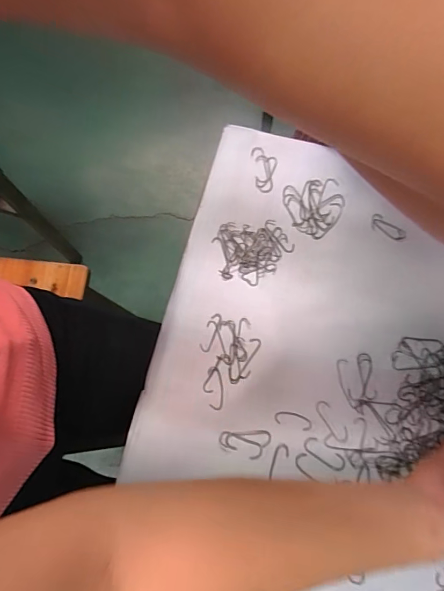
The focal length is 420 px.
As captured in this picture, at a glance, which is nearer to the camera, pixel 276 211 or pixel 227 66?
pixel 227 66

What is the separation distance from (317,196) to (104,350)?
1.048 ft

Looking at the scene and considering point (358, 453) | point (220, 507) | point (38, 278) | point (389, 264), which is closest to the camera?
point (220, 507)

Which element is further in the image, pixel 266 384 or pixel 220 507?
pixel 266 384

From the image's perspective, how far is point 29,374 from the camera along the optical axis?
1.281ft

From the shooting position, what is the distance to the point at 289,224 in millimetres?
455

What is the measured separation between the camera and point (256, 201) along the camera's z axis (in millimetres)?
462

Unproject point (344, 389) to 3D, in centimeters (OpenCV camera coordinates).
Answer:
(12.0, 9.2, 41.1)

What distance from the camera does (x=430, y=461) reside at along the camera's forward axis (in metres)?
0.329

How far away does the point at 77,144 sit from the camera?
136.0 centimetres

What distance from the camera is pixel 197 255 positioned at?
44.3 cm

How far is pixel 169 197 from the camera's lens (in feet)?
4.354

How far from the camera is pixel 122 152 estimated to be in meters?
1.386

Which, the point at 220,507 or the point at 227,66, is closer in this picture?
the point at 227,66

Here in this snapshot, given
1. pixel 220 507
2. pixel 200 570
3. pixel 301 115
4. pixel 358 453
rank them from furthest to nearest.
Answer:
pixel 358 453, pixel 220 507, pixel 200 570, pixel 301 115

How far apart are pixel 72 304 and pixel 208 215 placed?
0.222 meters

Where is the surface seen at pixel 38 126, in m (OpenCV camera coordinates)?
(-0.569, -0.526, 1.305)

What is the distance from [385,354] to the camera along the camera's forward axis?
0.418 meters

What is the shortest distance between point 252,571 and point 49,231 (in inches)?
36.73

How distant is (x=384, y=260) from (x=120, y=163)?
3.726 feet

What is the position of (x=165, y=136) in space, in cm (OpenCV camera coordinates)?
(-18.9, -52.8, 139.5)

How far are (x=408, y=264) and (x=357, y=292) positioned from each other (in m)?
0.065

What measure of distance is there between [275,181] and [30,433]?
35.5 cm
